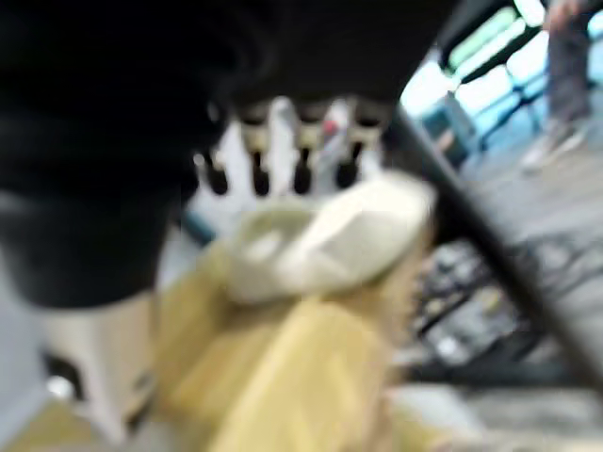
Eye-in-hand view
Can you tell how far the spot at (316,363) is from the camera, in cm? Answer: Roughly 12.3 cm from the viewpoint.
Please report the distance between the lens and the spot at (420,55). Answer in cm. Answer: Around 7.5 cm.
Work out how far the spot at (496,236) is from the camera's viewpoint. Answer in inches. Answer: It's 8.9 in away.
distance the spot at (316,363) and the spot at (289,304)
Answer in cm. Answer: Around 7.0 cm, point to point.
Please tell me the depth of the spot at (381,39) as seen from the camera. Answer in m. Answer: Roughly 0.068 m.
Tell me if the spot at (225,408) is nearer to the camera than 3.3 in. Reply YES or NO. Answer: NO.
